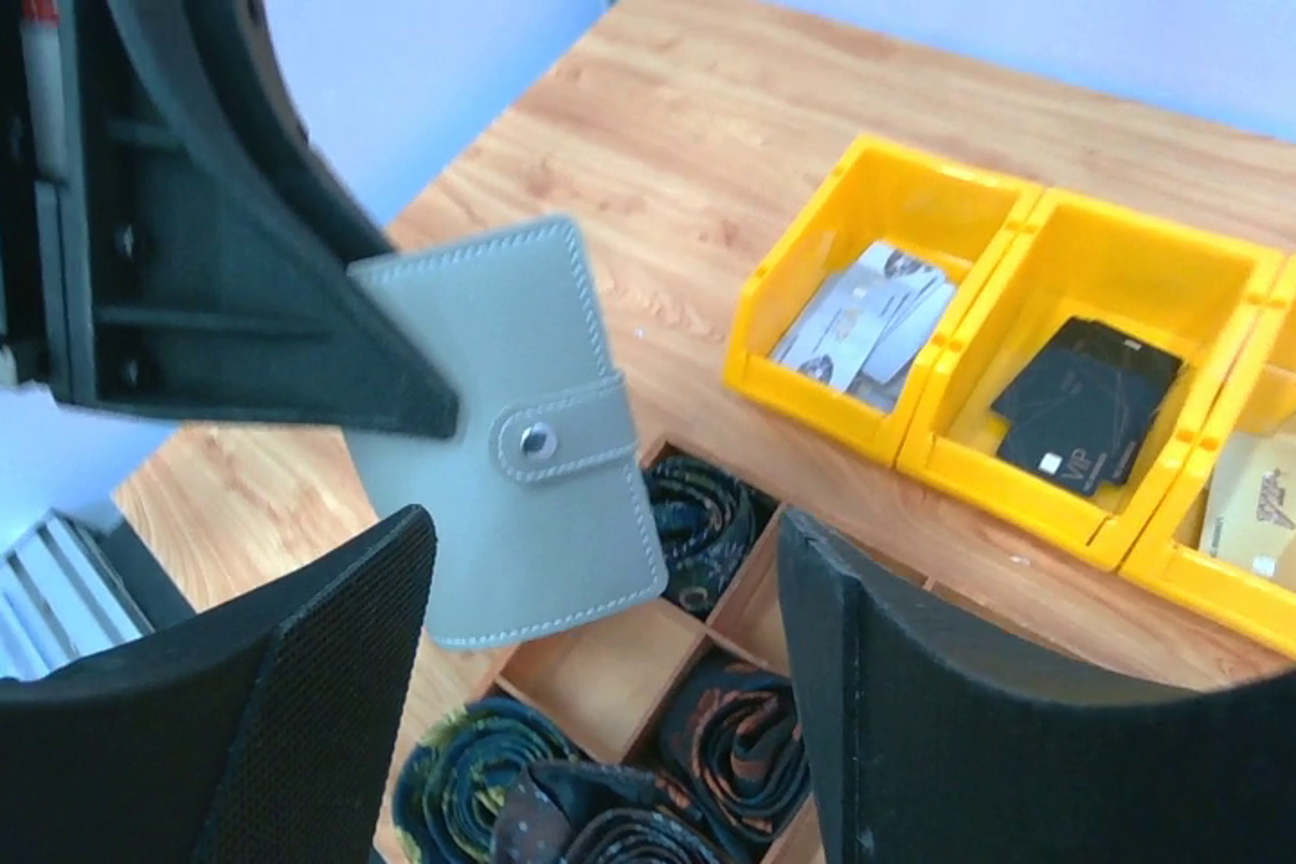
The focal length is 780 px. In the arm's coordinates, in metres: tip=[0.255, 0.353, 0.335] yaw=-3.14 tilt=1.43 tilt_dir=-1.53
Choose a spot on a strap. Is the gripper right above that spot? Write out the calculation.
Strap: pixel (591, 452)
Where the gripper would land: (757, 748)
Offset right in the picture ≈ -0.016 m
Offset up in the picture ≈ 0.039 m
Picture right, in the arm's axes = (cos(yaw), sin(yaw)) = (cos(-3.14), sin(-3.14)) = (-1.000, -0.002)
Picture up, in the arm's axes = (-sin(yaw), cos(yaw)) = (0.002, -1.000)
Move = offset right * picture right + offset up * picture up = -0.016 * (-1.000, -0.002) + 0.039 * (0.002, -1.000) = (0.016, -0.039) m
Target = tip + move = (0.255, 0.353) + (0.016, -0.039) = (0.271, 0.314) m
Length of the move = sqrt(0.016^2 + (-0.039)^2) = 0.042 m
Lined up (within 0.02 m)? 0.042 >= 0.02, so no
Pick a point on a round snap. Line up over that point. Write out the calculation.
Round snap: pixel (537, 441)
Where the gripper would land: (757, 748)
Offset right in the picture ≈ -0.028 m
Offset up in the picture ≈ 0.040 m
Picture right, in the arm's axes = (cos(yaw), sin(yaw)) = (cos(-3.14), sin(-3.14)) = (-1.000, -0.002)
Picture up, in the arm's axes = (-sin(yaw), cos(yaw)) = (0.002, -1.000)
Move = offset right * picture right + offset up * picture up = -0.028 * (-1.000, -0.002) + 0.040 * (0.002, -1.000) = (0.028, -0.040) m
Target = tip + move = (0.255, 0.353) + (0.028, -0.040) = (0.283, 0.313) m
Length of the move = sqrt(0.028^2 + (-0.040)^2) = 0.049 m
Lined up to begin with (within 0.02 m)? 0.049 >= 0.02, so no
